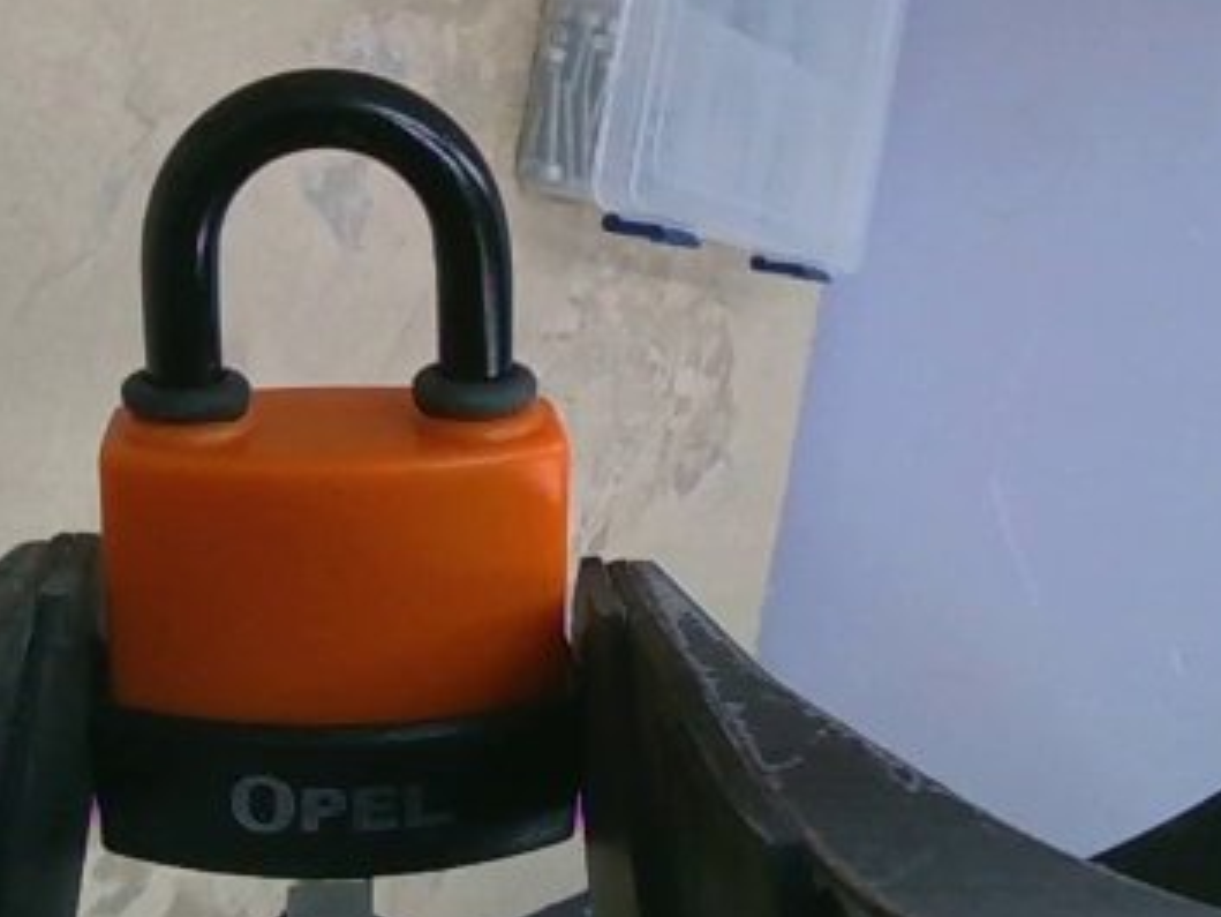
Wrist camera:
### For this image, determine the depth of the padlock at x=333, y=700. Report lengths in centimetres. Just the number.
12.7

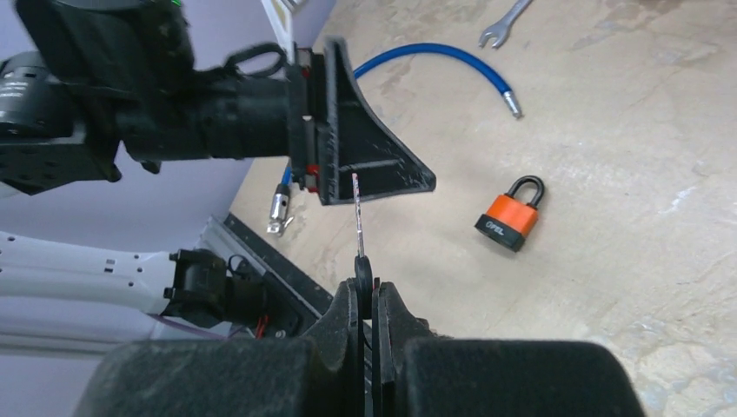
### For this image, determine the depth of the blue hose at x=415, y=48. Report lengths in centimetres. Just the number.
54.4

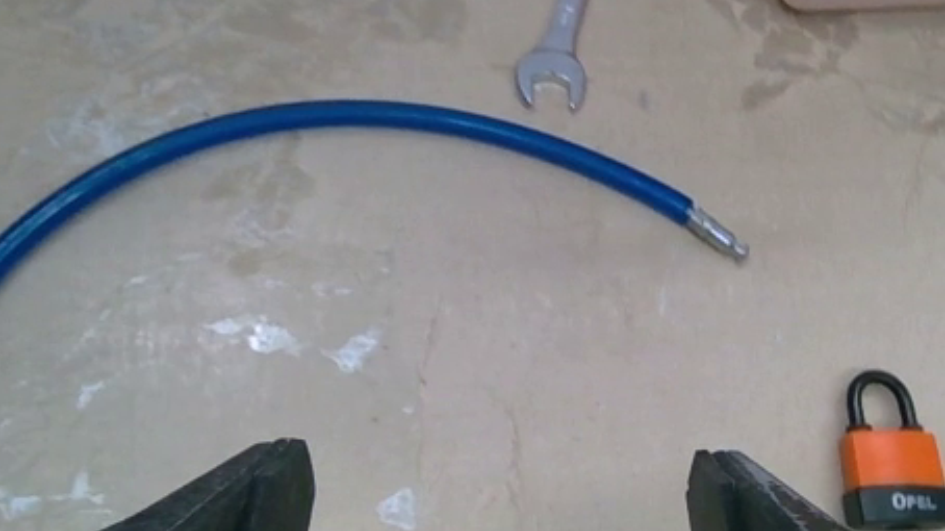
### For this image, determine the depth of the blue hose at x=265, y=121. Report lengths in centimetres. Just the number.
40.6

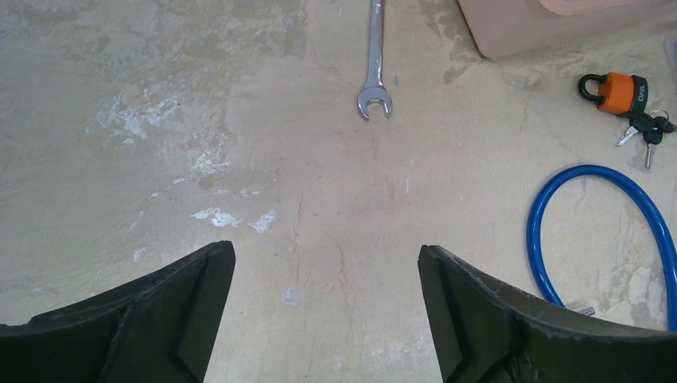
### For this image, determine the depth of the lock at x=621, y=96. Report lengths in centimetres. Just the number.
37.3

